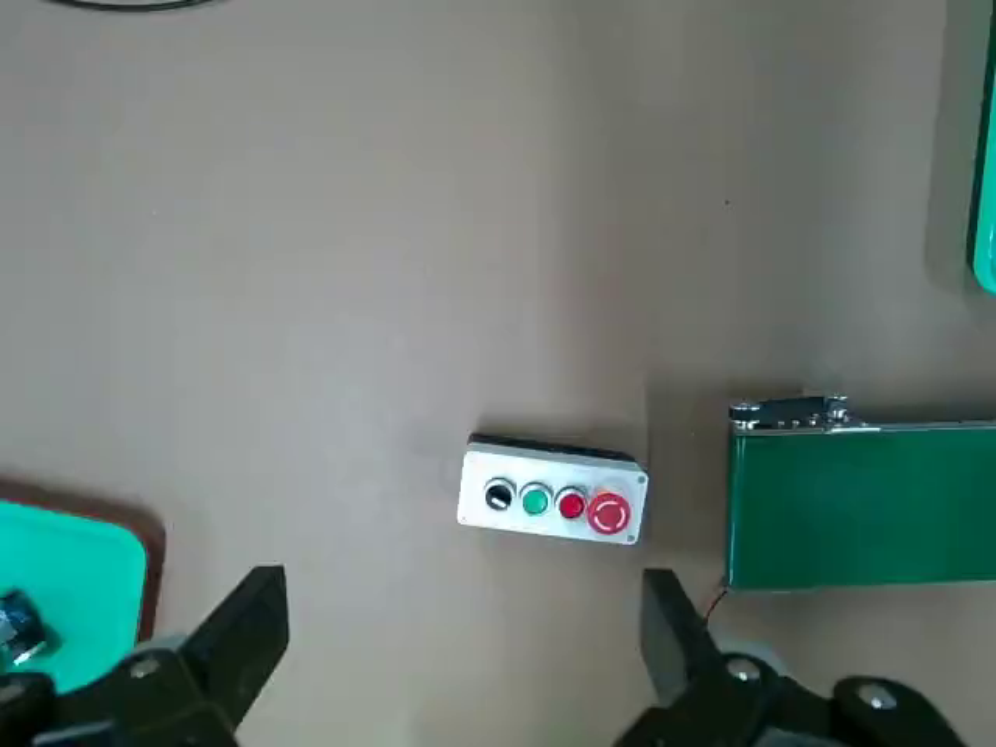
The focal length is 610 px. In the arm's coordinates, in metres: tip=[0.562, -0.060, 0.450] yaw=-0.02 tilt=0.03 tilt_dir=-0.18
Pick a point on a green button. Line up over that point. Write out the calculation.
Green button: at (534, 498)
Where the gripper would land: (486, 373)
Error right in the picture: about 0.043 m
Error up in the picture: about -0.105 m
Picture right, in the arm's axes = (cos(yaw), sin(yaw)) = (cos(-0.02), sin(-0.02)) = (1.000, -0.020)
Picture up, in the arm's axes = (-sin(yaw), cos(yaw)) = (0.020, 1.000)
Move = error right * picture right + error up * picture up = 0.043 * (1.000, -0.020) + (-0.105) * (0.020, 1.000) = (0.041, -0.106) m
Target = tip + move = (0.562, -0.060) + (0.041, -0.106) = (0.603, -0.166) m
Length of the move = sqrt(0.041^2 + (-0.106)^2) = 0.114 m
Lined up before moving (within 0.02 m)? 0.114 >= 0.02, so no
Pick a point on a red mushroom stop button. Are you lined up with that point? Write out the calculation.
Red mushroom stop button: at (610, 512)
Where the gripper would land: (486, 373)
Error right in the picture: about 0.110 m
Error up in the picture: about -0.116 m
Picture right, in the arm's axes = (cos(yaw), sin(yaw)) = (cos(-0.02), sin(-0.02)) = (1.000, -0.020)
Picture up, in the arm's axes = (-sin(yaw), cos(yaw)) = (0.020, 1.000)
Move = error right * picture right + error up * picture up = 0.110 * (1.000, -0.020) + (-0.116) * (0.020, 1.000) = (0.108, -0.118) m
Target = tip + move = (0.562, -0.060) + (0.108, -0.118) = (0.670, -0.178) m
Length of the move = sqrt(0.108^2 + (-0.118)^2) = 0.160 m
Lined up (within 0.02 m)? 0.160 >= 0.02, so no
